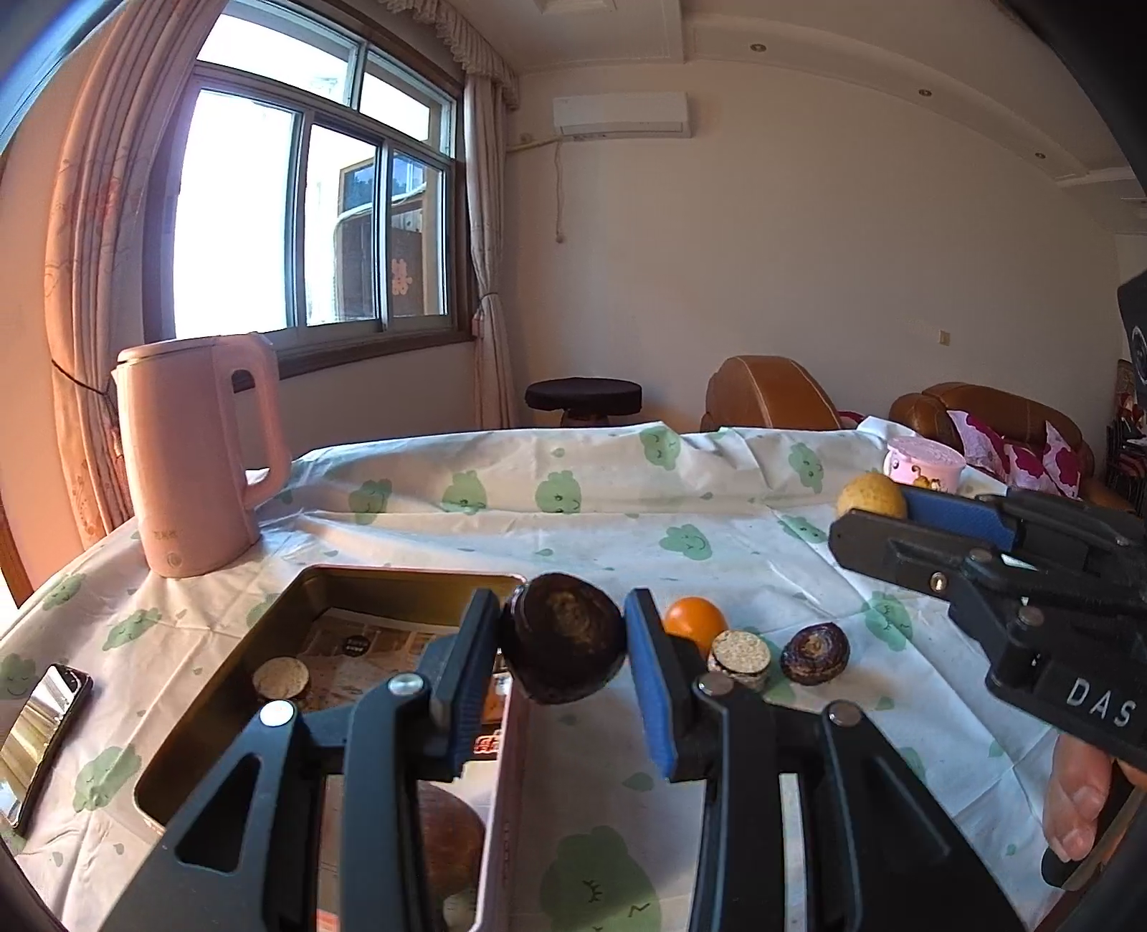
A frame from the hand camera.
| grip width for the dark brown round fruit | 3.3cm |
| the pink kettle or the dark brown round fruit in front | The dark brown round fruit |
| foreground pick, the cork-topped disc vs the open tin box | The cork-topped disc |
